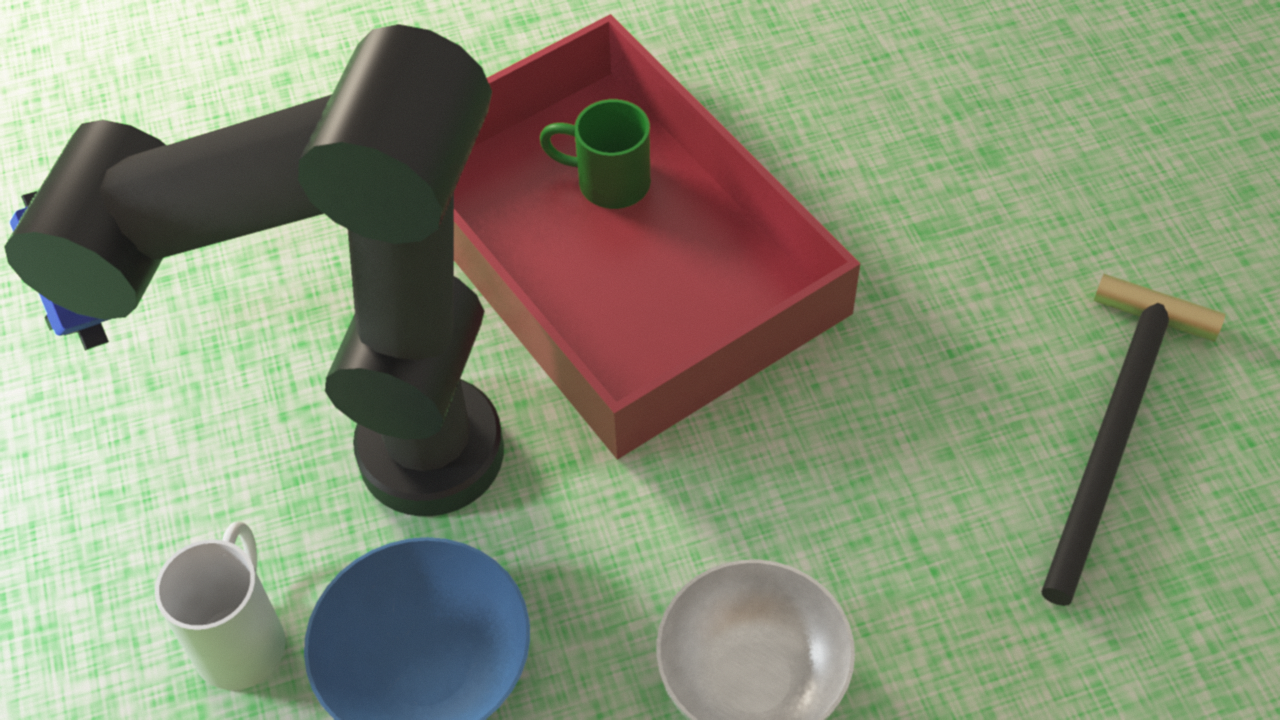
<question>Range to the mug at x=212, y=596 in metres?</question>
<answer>around 1.29 m</answer>
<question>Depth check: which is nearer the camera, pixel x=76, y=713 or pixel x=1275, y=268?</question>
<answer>pixel x=76, y=713</answer>
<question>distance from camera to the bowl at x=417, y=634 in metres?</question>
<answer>around 1.30 m</answer>
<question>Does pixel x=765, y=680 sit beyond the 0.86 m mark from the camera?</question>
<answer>yep</answer>
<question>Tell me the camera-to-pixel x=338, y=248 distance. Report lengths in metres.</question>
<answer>around 1.53 m</answer>
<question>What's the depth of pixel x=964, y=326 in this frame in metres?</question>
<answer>around 1.46 m</answer>
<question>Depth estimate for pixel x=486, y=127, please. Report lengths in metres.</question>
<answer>around 1.58 m</answer>
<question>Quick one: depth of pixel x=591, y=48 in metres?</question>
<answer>around 1.59 m</answer>
